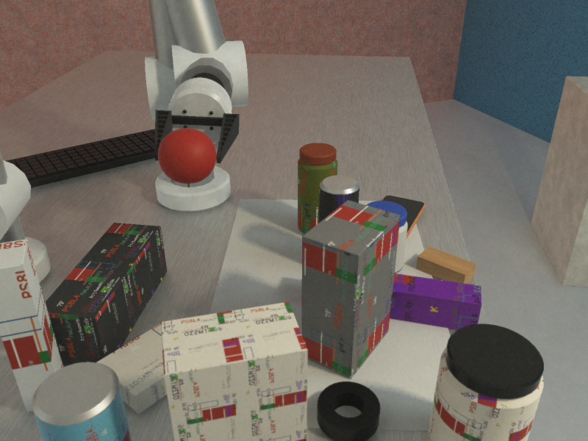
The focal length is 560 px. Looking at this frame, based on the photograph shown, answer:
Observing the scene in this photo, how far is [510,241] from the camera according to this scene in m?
2.557

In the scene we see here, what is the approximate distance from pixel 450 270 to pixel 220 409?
433 mm

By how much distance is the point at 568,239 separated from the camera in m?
2.218

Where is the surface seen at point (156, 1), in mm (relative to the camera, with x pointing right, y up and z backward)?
(-205, 325, -826)

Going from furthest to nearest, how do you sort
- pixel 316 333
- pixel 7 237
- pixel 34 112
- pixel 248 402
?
pixel 34 112, pixel 7 237, pixel 316 333, pixel 248 402

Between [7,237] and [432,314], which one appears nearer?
[432,314]

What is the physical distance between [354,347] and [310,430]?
96 mm

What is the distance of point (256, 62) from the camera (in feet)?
6.055

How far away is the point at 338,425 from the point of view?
53.6cm

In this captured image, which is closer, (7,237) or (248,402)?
(248,402)

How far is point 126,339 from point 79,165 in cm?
52.9

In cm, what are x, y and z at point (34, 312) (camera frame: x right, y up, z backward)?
(-24.5, -8.7, -52.4)

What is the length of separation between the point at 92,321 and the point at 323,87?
115.8 centimetres

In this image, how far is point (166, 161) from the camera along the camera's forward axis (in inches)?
23.57

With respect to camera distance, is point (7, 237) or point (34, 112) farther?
point (34, 112)

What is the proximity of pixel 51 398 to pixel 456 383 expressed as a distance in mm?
326

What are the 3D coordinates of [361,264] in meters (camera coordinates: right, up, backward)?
(0.067, -0.043, -0.545)

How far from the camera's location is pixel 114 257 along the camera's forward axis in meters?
0.691

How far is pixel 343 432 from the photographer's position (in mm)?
533

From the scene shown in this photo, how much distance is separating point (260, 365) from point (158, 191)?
602 mm

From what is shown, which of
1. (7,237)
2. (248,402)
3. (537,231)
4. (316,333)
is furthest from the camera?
(537,231)

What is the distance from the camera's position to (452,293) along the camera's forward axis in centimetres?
67.5

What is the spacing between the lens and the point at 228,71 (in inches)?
32.69
